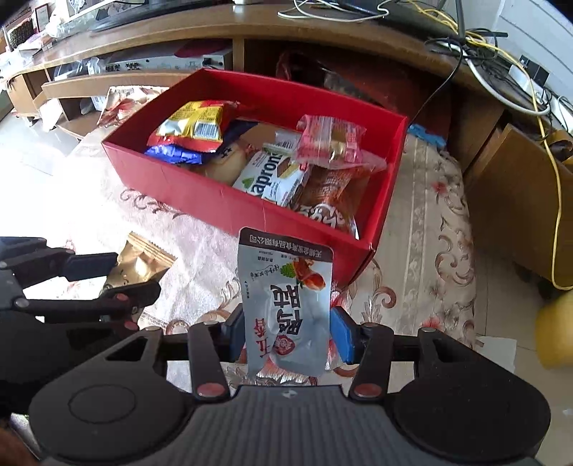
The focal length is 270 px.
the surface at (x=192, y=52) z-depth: 341 mm
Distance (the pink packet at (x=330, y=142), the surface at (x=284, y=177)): 52 mm
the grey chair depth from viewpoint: Can't see any grey chair
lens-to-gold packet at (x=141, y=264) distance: 176 mm
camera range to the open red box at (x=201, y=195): 209 mm
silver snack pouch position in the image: (x=287, y=308)
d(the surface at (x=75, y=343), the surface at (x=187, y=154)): 184 mm
